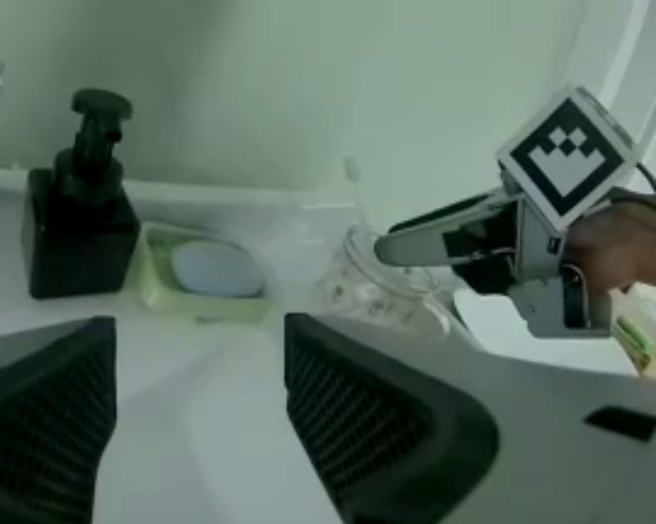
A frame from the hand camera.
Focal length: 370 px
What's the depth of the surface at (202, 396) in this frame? 247 mm.
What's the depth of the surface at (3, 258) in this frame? 198 mm.
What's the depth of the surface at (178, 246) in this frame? 283 mm.
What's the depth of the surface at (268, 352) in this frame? 307 mm.
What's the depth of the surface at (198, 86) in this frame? 337 mm.
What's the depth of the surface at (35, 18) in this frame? 196 mm.
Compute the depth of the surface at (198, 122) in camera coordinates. 368 mm.
